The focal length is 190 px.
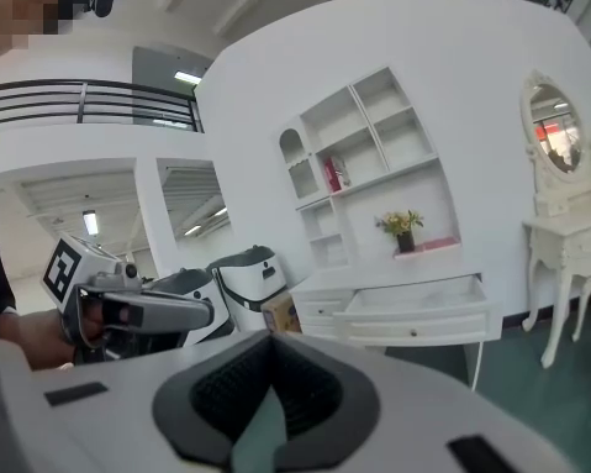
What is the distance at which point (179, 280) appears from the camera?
98.1 cm

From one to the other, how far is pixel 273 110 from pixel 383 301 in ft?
5.91

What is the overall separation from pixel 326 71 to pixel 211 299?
194.5 centimetres

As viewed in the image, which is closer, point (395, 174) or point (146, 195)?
point (395, 174)

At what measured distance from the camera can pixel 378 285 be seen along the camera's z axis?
843 mm

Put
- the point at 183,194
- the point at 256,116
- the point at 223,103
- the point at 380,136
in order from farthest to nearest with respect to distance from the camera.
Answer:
the point at 183,194, the point at 223,103, the point at 256,116, the point at 380,136

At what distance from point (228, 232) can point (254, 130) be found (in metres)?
3.56

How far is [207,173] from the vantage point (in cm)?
268.4

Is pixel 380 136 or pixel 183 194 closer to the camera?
pixel 380 136

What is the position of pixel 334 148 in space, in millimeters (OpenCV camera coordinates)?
(284, -616, 1248)

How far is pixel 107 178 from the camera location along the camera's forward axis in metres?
1.63

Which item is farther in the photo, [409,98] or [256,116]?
[256,116]

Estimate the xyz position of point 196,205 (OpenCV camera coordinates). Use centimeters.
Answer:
(-239.5, -77.1, 416.0)

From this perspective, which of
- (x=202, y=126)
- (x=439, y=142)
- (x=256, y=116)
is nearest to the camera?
(x=439, y=142)

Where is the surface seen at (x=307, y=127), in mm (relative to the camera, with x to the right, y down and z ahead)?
(101, -805, 1283)

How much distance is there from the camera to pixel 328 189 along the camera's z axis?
126.1cm

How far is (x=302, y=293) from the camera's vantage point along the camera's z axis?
1.08 meters

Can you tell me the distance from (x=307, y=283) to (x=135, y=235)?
16.821 ft

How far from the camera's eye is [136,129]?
1.45m

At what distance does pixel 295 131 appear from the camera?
50.91 inches

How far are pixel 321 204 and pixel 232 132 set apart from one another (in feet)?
4.68

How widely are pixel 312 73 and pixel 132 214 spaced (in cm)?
377.9

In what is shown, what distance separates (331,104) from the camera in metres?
1.19
